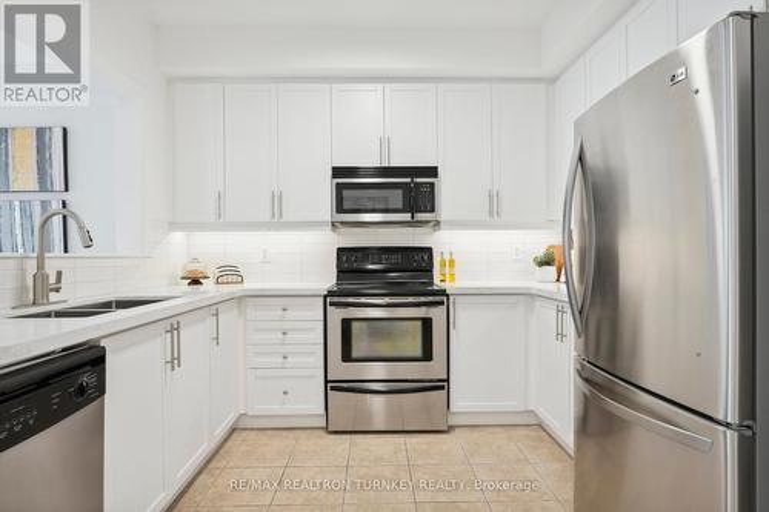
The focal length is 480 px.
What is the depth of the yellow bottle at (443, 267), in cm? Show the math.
Edges: (442, 251), (442, 283)
Actual size ≈ 24.5 cm
Size in pixels = 283 − 251 = 32 px
Depth = focal length × actual size ÷ size in pixels = 480 × 24.5 ÷ 32 = 367.5 cm
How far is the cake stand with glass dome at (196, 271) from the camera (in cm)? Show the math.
Edges: (204, 264), (187, 284)
Actual size ≈ 18.2 cm
Size in pixels = √((204 − 187)² + (284 − 264)²) = 26 px
Depth = focal length × actual size ÷ size in pixels = 480 × 18.2 ÷ 26 = 336.0 cm
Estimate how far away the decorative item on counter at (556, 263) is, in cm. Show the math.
Edges: (555, 244), (560, 281)
Actual size ≈ 26.3 cm
Size in pixels = √((560 − 555)² + (281 − 244)²) = 37 px
Depth = focal length × actual size ÷ size in pixels = 480 × 26.3 ÷ 37 = 341.2 cm
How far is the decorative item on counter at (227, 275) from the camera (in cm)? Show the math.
Edges: (214, 274), (243, 274)
Actual size ≈ 21.1 cm
Size in pixels = 243 − 214 = 29 px
Depth = focal length × actual size ÷ size in pixels = 480 × 21.1 ÷ 29 = 349.2 cm
